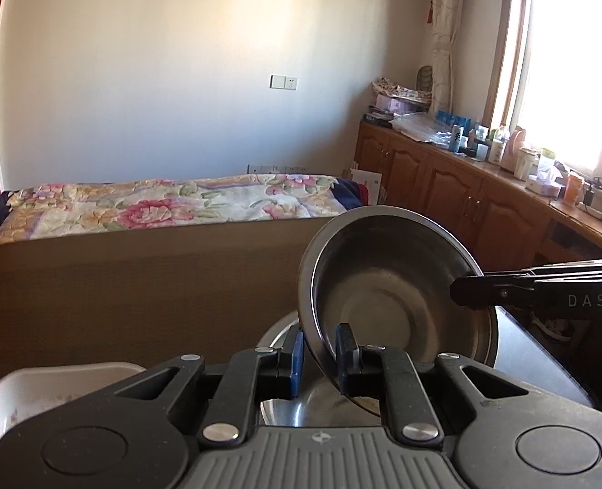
### Which is at less depth: the point at <142, 338> or the point at <230, 180>?
the point at <142, 338>

### Need depth of the point at <550, 341> from the camera. [metres]
~1.14 m

### camera to the point at <279, 24> distance pls
[metres]
~1.78 m

### How far back from the lens is the point at <432, 100>, in metres?
~1.93 m

